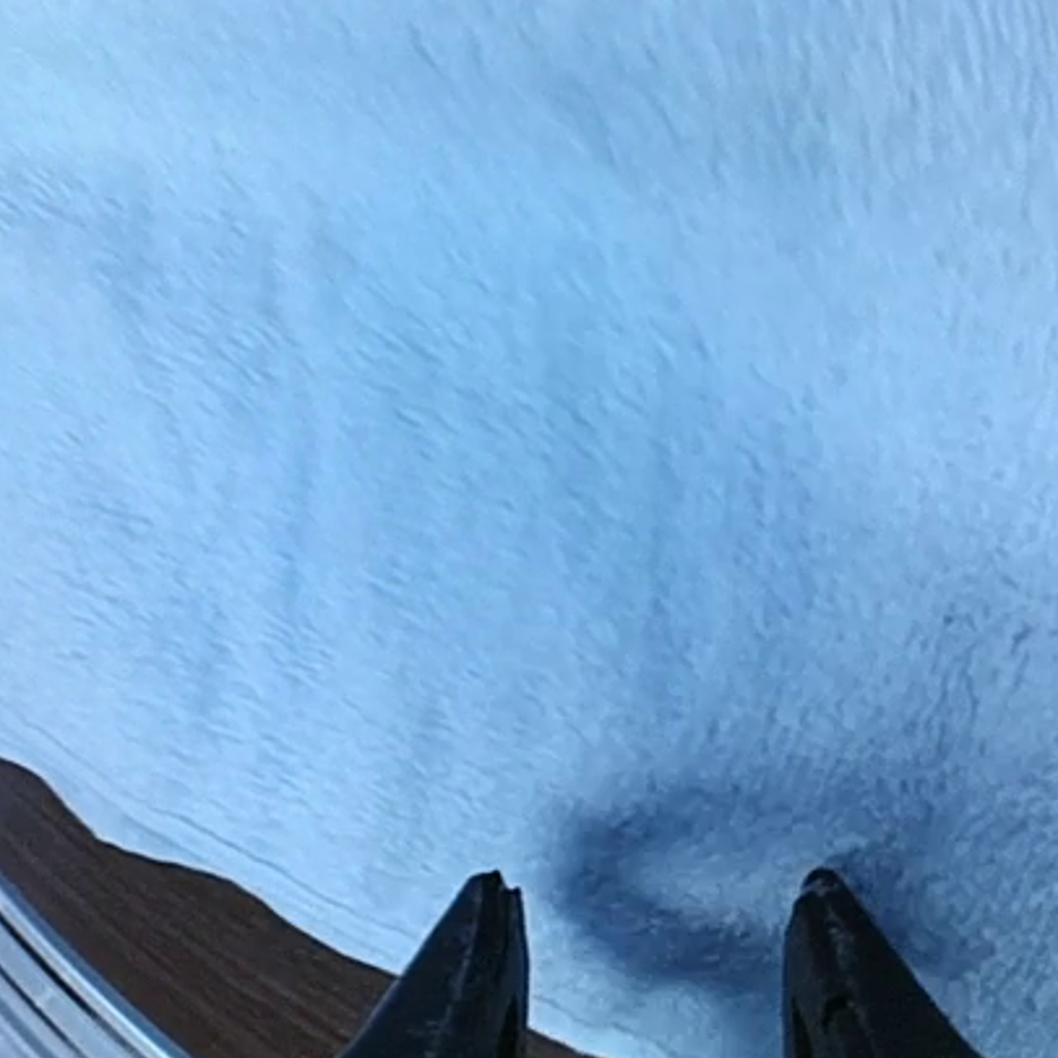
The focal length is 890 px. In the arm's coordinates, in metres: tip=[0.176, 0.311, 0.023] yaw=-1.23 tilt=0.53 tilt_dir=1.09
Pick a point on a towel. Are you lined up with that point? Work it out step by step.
Towel: pixel (600, 347)
Where the gripper would land: (678, 879)
Error right in the picture ≈ -0.009 m
Error up in the picture ≈ 0.065 m
Picture right, in the arm's axes = (cos(yaw), sin(yaw)) = (cos(-1.23), sin(-1.23)) = (0.334, -0.942)
Picture up, in the arm's axes = (-sin(yaw), cos(yaw)) = (0.942, 0.334)
Move = error right * picture right + error up * picture up = -0.009 * (0.334, -0.942) + 0.065 * (0.942, 0.334) = (0.058, 0.030) m
Goal = tip + move = (0.176, 0.311) + (0.058, 0.030) = (0.234, 0.341) m
Length of the move = sqrt(0.058^2 + 0.030^2) = 0.065 m
Lined up (within 0.02 m)? 0.065 >= 0.02, so no
